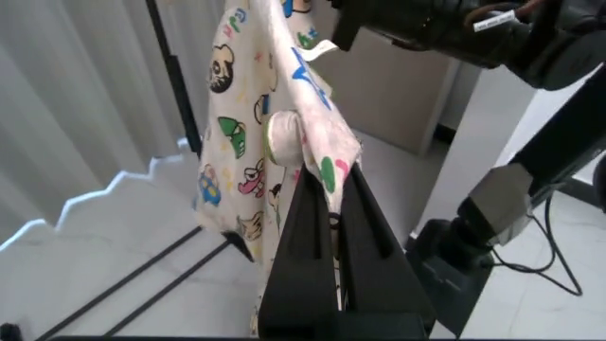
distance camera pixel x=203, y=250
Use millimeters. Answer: 1241 millimeters from the camera.
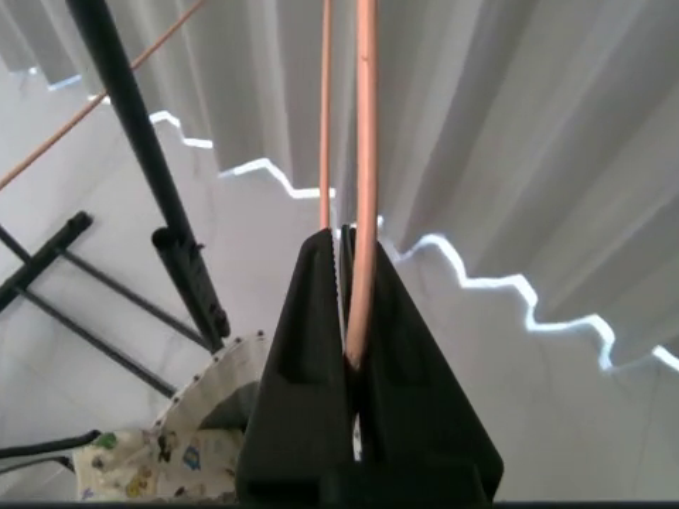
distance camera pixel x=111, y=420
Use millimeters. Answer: 1037 millimeters from the camera.
